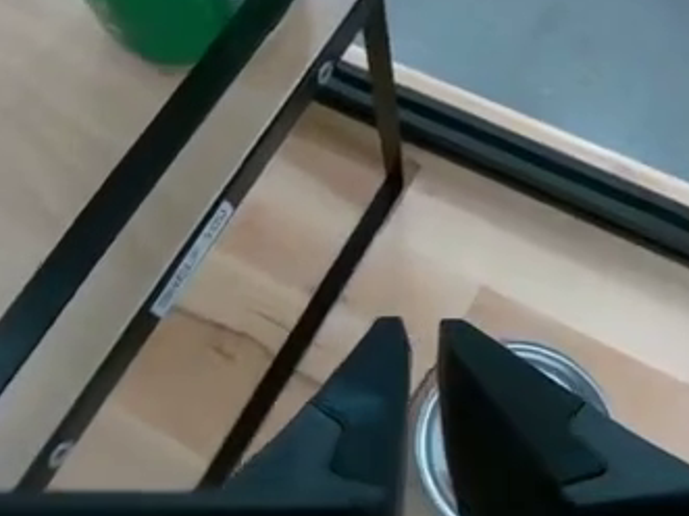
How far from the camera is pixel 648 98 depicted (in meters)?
1.287

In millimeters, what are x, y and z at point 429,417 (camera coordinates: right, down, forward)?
(24, 44, 189)

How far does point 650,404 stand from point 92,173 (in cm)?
24.5

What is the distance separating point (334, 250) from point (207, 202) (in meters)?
0.152

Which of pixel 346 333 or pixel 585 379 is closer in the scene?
pixel 585 379

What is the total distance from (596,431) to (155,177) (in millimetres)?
117

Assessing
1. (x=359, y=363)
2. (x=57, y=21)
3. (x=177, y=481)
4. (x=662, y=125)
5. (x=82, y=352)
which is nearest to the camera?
(x=359, y=363)

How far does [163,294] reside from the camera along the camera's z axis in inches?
7.21

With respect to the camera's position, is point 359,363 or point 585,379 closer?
point 359,363

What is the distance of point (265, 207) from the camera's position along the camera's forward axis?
1.142 feet

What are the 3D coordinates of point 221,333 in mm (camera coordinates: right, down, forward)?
(-58, 36, 327)

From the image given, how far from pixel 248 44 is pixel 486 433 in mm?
122

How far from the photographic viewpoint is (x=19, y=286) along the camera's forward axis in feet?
0.604

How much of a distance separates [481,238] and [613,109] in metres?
1.101

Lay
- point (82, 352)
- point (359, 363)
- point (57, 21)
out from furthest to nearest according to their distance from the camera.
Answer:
point (57, 21), point (82, 352), point (359, 363)

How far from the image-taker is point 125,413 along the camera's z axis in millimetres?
319

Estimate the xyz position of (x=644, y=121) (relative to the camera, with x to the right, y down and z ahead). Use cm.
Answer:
(57.9, -26.3, 127.1)

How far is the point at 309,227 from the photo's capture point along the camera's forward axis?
0.341 meters

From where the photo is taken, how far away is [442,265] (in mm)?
327

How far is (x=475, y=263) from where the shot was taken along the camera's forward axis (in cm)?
32.5

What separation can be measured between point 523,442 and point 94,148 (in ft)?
0.543

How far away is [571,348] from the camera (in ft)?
1.004

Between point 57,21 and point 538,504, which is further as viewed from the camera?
point 57,21
